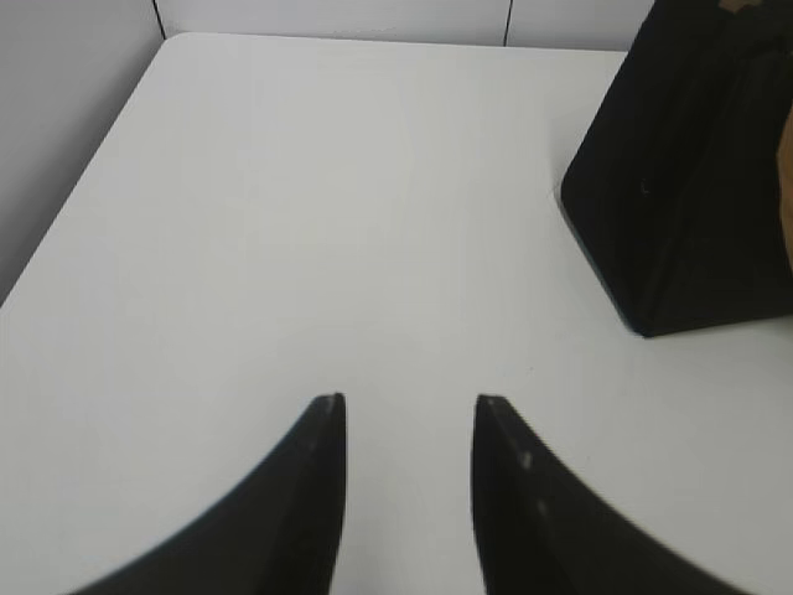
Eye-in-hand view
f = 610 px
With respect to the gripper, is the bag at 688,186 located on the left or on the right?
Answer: right
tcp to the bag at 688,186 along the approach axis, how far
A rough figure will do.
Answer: 10 inches
